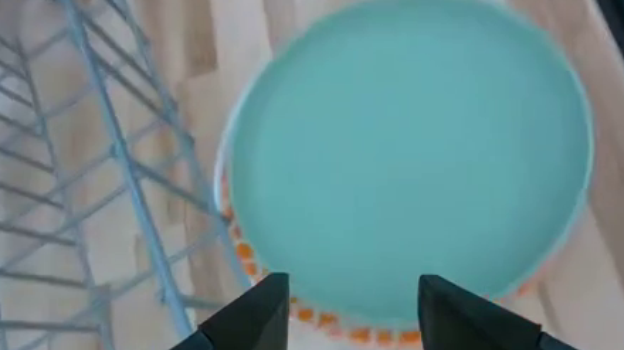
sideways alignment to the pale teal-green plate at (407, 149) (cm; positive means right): 4.9
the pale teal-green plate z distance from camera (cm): 28.8
